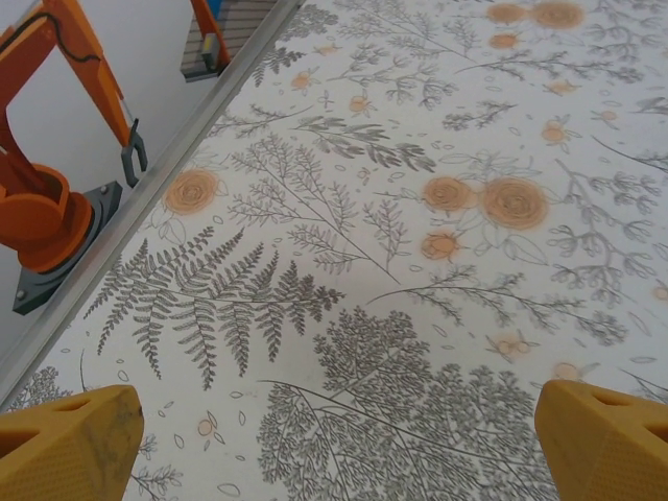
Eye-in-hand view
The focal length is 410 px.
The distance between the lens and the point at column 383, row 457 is 0.194 meters.
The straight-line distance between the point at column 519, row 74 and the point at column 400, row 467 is 0.288 meters.
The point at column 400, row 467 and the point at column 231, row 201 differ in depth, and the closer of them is the point at column 400, row 467.
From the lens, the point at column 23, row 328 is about 0.305 meters away.
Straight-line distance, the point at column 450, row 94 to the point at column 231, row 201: 0.183 meters.
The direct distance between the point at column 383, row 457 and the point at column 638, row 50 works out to 0.344 meters.
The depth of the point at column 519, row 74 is 0.312 meters.
